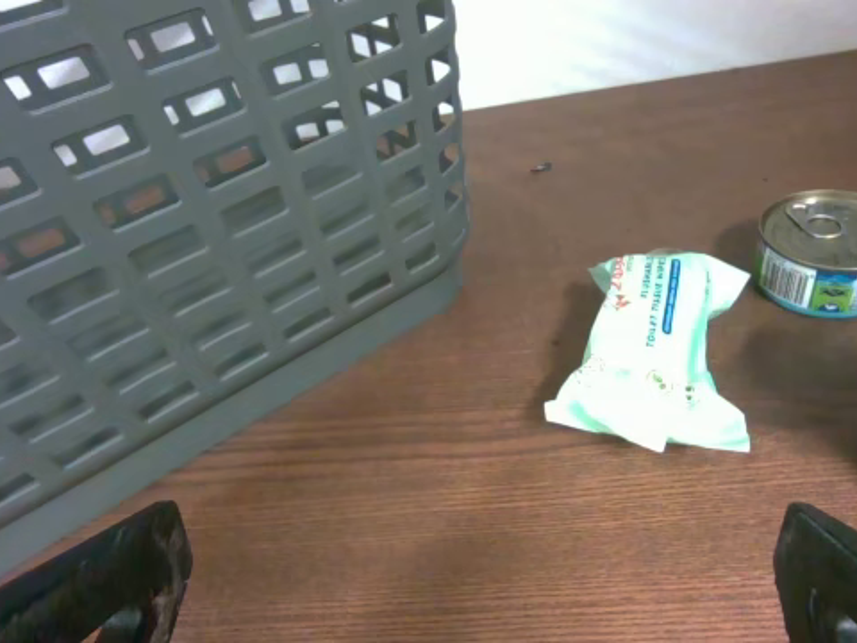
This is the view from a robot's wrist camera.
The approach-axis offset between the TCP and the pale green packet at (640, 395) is 13.9 centimetres.
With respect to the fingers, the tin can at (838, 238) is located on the right.
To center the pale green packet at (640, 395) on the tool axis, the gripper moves 6.5 centimetres to the right and 6.0 centimetres down.
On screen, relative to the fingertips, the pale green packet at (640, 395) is higher.
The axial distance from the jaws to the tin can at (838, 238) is 22.6 centimetres.
